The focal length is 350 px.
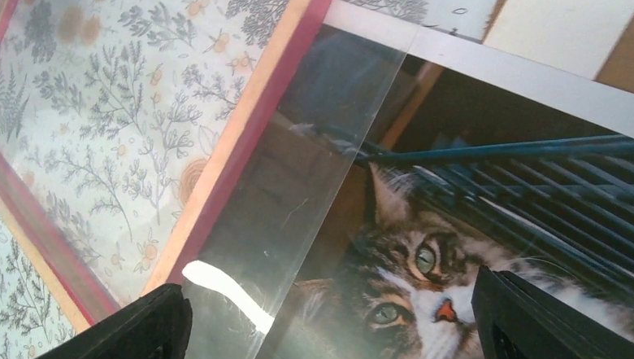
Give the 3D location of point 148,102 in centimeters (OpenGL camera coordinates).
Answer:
(-13.8, 6.3, -28.7)

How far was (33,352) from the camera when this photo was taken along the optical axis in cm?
31.9

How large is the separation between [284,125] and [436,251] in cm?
11.6

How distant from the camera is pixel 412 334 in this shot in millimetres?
167

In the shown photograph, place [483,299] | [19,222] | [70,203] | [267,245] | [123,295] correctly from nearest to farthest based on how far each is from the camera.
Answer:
[483,299] < [267,245] < [123,295] < [70,203] < [19,222]

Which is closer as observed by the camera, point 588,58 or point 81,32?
point 588,58

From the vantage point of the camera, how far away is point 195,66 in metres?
0.267

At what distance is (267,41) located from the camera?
9.38 inches

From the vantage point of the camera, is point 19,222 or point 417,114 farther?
point 19,222

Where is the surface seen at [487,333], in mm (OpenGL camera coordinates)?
(45, -41, -91)

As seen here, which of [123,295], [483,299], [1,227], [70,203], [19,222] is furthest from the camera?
[1,227]

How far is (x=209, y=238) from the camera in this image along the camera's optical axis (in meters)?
0.237

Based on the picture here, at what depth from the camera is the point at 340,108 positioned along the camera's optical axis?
20.3 cm

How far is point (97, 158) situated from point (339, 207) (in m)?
0.239

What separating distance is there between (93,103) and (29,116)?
0.372 ft

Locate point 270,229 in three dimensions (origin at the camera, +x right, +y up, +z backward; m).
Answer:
(-0.028, -0.030, -0.214)

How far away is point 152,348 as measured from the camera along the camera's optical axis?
0.260 feet

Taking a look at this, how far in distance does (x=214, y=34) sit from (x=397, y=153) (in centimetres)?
17.2

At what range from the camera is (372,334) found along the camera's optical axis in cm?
17.6

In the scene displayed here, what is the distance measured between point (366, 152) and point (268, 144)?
0.067 meters

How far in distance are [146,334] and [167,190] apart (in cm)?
20.4

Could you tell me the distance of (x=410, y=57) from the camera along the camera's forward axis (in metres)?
0.187

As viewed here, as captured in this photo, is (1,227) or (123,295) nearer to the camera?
(123,295)
